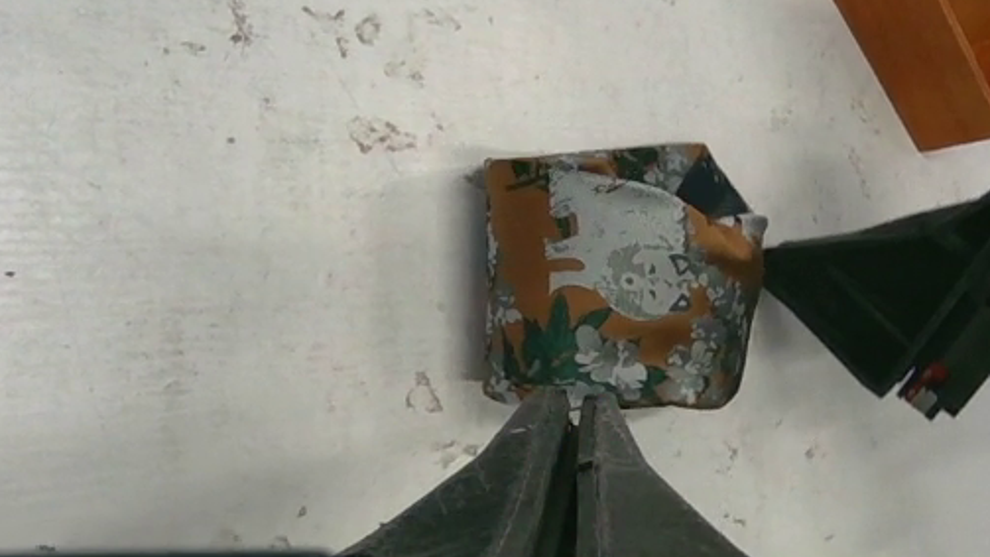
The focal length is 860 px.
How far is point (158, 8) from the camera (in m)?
0.217
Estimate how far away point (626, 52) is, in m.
0.330
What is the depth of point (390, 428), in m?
0.253
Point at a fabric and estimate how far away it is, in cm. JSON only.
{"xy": [624, 229], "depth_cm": 24.2}
